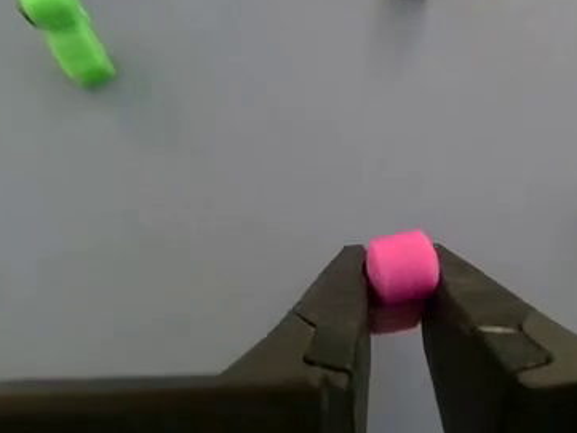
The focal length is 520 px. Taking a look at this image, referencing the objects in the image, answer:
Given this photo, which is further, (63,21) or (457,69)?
(457,69)

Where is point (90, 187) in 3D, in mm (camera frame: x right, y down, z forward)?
(-52, -8, 144)

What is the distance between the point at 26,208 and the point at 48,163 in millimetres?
13

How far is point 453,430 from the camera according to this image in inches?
3.35

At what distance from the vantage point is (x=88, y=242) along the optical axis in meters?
0.139

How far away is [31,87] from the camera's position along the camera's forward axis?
0.510 feet

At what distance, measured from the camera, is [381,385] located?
12.5 centimetres

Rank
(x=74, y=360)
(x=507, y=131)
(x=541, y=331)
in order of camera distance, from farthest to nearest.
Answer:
(x=507, y=131) → (x=74, y=360) → (x=541, y=331)

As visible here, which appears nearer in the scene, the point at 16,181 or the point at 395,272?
the point at 395,272

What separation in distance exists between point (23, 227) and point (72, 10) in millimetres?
56

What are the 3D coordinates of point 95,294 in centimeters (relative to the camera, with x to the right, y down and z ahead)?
(-4.7, 1.9, 13.4)

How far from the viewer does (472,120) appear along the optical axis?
15.0 centimetres

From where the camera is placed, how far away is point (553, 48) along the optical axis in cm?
16.0

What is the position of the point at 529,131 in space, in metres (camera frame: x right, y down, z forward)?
(0.073, -0.025, 0.149)

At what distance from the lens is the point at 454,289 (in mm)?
82

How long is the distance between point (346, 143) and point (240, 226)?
3.8 cm

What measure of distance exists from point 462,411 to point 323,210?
72 millimetres

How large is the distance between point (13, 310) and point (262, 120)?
7.9 cm

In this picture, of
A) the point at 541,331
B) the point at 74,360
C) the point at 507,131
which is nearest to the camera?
the point at 541,331

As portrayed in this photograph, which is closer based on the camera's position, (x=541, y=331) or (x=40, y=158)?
(x=541, y=331)

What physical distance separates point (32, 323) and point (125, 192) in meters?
0.038

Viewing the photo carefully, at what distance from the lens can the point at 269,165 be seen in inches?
5.74

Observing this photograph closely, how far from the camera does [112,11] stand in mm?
165
